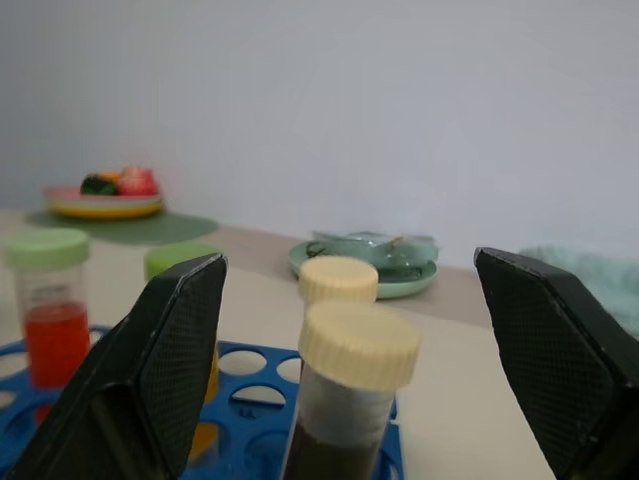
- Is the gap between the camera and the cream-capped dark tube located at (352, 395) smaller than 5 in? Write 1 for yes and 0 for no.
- 1
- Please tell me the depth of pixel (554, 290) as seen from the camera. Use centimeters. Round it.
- Approximately 7 cm.
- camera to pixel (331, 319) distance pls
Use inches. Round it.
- About 4 in from the camera.
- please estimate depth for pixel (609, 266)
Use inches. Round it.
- Around 17 in.
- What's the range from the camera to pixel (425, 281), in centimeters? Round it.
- 45 cm from the camera.
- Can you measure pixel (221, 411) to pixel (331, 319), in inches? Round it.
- Approximately 4 in.
